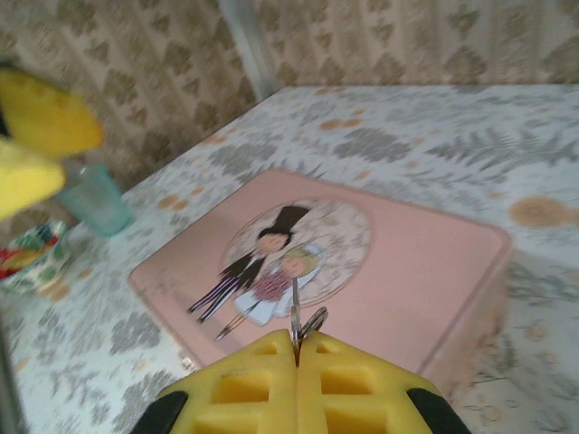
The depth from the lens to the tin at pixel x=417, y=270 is 20.7 cm.
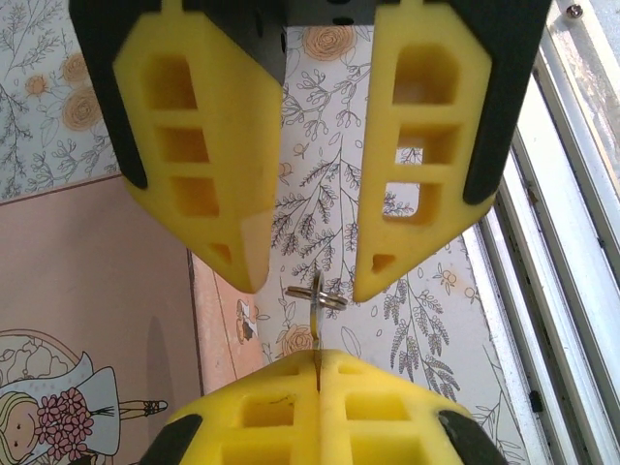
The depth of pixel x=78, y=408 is 16.2 cm.
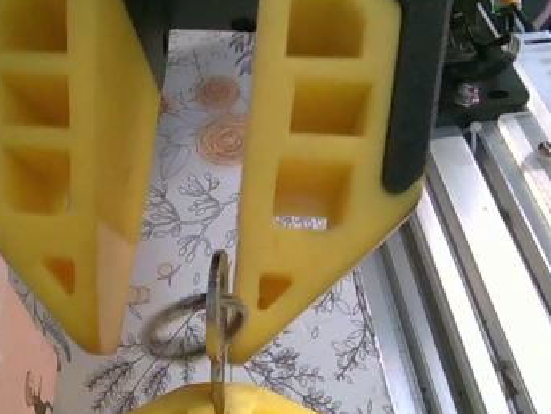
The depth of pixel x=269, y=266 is 9.2 cm.
